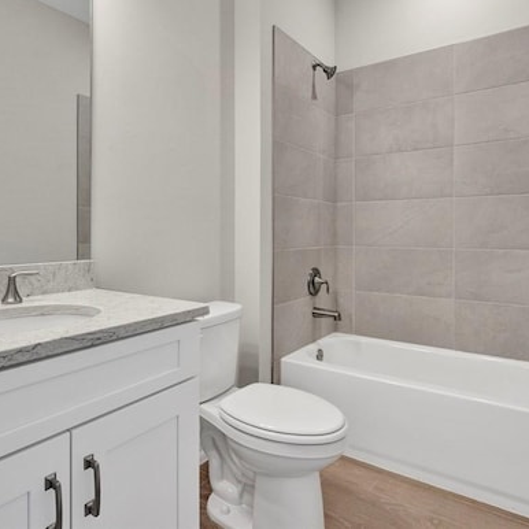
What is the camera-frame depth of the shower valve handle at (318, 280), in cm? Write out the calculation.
Edges: (315, 267), (315, 296)
Real size across the view ≈ 17.5 cm
Size in pixels = 296 − 267 = 29 px
Focal length ≈ 420 px
Distance from the camera = focal length × real size ÷ size in pixels = 420 × 17.5 ÷ 29 = 253.4 cm
